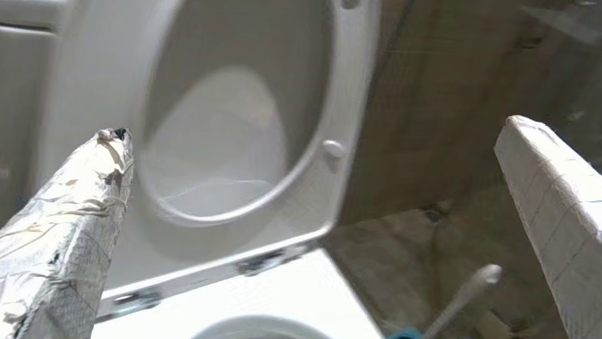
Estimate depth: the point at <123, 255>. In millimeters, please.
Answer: 469 mm.
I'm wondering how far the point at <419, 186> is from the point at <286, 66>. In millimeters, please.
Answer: 994 mm.
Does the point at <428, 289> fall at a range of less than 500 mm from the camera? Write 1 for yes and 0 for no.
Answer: 0
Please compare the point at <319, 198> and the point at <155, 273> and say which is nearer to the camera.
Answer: The point at <155, 273>.
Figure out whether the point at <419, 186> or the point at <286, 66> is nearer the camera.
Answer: The point at <286, 66>.
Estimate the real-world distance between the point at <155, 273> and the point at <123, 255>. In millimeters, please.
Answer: 57 mm.
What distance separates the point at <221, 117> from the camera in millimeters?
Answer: 489 mm.
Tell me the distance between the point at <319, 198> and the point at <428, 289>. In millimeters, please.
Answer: 739 mm.
